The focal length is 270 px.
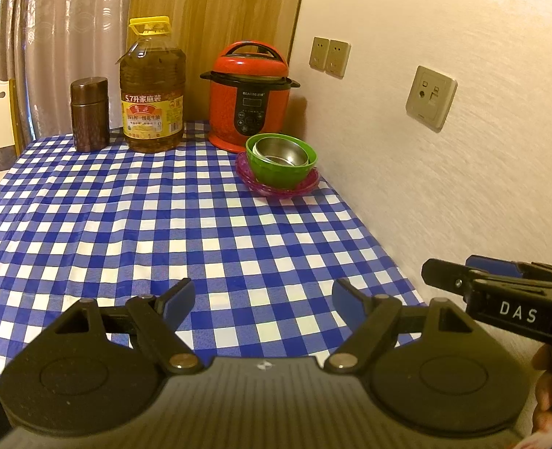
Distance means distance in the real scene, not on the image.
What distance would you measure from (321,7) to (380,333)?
0.810 metres

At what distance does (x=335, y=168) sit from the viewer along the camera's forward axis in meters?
0.651

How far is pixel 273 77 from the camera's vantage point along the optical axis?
60.8 cm

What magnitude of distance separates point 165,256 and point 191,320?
12.4 centimetres

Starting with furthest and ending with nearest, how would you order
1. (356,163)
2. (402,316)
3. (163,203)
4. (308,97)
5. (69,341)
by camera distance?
(308,97)
(356,163)
(163,203)
(402,316)
(69,341)

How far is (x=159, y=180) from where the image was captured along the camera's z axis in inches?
22.07

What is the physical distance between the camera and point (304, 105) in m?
0.746

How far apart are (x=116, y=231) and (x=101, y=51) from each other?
1431mm

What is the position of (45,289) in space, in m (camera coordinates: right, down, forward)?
(-0.344, 0.102, 0.290)

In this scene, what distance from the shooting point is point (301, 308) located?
374 mm

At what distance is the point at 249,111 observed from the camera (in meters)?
0.621

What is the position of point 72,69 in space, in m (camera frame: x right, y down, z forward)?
(-1.209, -0.919, 1.076)

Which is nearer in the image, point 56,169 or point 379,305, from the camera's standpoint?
point 379,305

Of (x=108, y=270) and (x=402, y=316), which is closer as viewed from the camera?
(x=402, y=316)

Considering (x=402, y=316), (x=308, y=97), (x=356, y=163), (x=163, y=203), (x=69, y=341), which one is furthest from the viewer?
(x=308, y=97)

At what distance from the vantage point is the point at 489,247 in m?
0.299

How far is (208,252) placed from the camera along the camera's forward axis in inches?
16.77

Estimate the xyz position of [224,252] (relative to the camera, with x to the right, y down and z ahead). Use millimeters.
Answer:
(-83, 46, 432)

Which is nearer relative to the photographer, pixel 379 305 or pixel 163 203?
pixel 379 305

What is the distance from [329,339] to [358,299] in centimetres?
26.2

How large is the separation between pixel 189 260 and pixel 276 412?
0.386 metres

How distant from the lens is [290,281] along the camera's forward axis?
1.347 feet

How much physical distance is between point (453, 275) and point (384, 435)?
145mm
